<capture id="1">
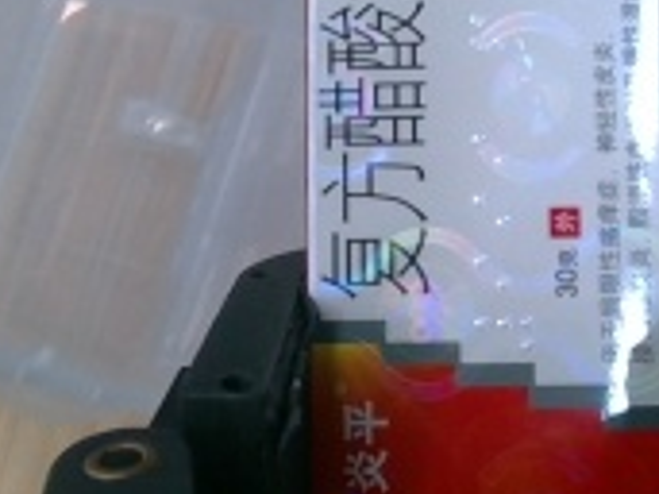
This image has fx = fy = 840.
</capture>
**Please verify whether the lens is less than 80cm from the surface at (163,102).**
yes

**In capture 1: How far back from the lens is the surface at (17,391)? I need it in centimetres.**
36.1

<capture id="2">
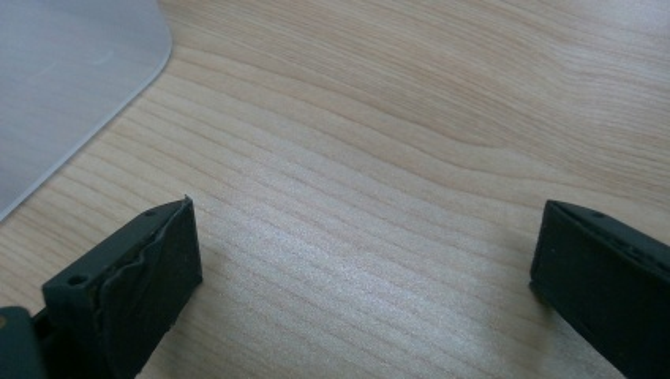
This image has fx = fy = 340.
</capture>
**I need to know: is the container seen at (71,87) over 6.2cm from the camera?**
yes

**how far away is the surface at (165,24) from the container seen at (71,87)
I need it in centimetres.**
4.4

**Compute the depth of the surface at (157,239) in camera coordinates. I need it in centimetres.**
6.7

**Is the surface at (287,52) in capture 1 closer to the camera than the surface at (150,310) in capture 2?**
no

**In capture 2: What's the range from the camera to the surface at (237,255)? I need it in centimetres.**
10.0

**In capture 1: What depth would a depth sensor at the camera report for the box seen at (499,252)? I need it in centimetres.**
9.1

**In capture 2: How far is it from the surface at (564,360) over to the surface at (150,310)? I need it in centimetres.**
10.0

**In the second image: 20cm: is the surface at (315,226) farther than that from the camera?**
no

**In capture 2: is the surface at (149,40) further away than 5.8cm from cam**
yes

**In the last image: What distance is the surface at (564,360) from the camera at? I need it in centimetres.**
8.8

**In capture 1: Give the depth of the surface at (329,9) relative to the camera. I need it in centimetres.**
9.6

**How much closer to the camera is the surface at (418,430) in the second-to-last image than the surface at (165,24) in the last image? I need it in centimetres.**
5.3

